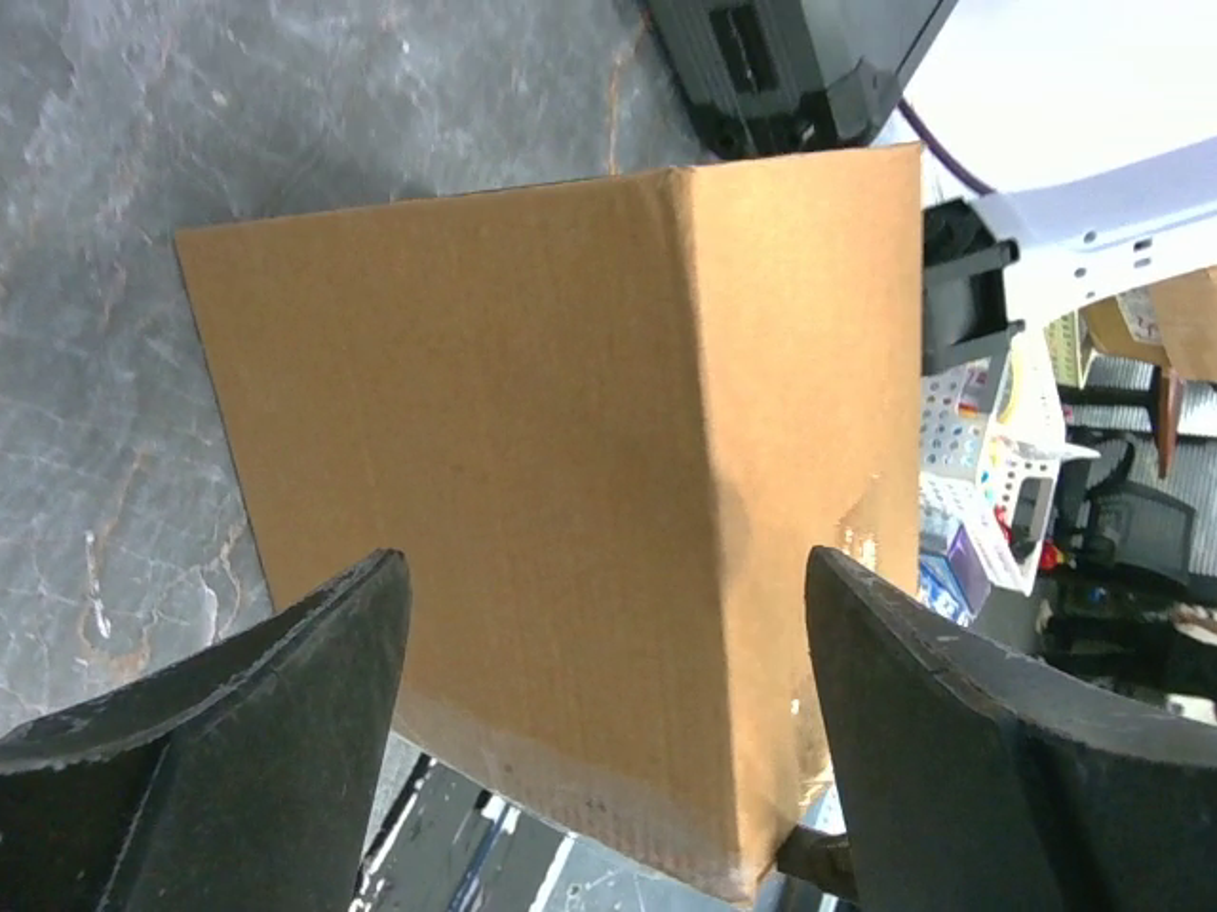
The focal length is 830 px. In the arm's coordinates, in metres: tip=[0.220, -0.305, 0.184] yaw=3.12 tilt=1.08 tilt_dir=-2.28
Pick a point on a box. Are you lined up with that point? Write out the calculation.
Box: pixel (569, 380)
Going straight down, the gripper lands at: (181, 469)
Error right in the image: about 0.008 m
Error up in the image: about 0.032 m
Image right, in the arm's axes = (cos(yaw), sin(yaw)) = (cos(3.12), sin(3.12)) = (-1.000, 0.022)
Image up, in the arm's axes = (-sin(yaw), cos(yaw)) = (-0.022, -1.000)
Move = error right * image right + error up * image up = 0.008 * (-1.000, 0.022) + 0.032 * (-0.022, -1.000) = (-0.009, -0.032) m
Goal = tip + move = (0.220, -0.305) + (-0.009, -0.032) = (0.211, -0.337) m
Length of the move = sqrt((-0.009)^2 + (-0.032)^2) = 0.033 m
Lined up (within 0.02 m)? 0.033 >= 0.02, so no
